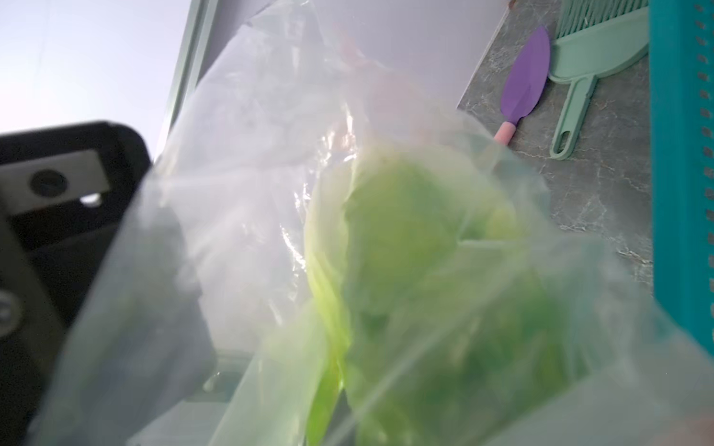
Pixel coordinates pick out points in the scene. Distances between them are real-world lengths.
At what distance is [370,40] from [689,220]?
45.4cm

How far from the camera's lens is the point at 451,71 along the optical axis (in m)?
0.53

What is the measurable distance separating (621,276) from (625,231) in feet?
0.13

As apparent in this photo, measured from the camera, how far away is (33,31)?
435mm

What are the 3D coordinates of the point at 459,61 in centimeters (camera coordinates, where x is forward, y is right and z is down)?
(52.5, 16.9, -24.8)

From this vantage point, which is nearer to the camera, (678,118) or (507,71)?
(678,118)

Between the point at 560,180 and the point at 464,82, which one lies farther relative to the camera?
the point at 464,82

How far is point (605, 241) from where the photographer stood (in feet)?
0.85

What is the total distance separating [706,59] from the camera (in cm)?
16.9

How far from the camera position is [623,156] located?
0.27 m

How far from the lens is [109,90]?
0.48 m

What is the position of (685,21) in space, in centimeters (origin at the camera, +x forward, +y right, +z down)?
(17.1, 18.0, -10.3)

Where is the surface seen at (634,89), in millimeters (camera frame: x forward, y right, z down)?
(279, 246, -110)

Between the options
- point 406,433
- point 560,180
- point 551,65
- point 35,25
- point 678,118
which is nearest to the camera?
point 406,433

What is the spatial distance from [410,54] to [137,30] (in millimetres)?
390

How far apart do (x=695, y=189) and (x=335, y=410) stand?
192 mm

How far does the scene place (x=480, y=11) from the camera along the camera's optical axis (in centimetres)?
49.9

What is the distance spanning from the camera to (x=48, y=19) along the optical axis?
1.414 feet

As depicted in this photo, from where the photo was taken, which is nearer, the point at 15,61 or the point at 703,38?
the point at 703,38

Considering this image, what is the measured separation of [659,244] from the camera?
15.4cm

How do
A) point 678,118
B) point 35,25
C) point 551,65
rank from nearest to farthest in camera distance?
point 678,118 → point 551,65 → point 35,25

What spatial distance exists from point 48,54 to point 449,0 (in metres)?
0.57

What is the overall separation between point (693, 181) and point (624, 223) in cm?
12.1
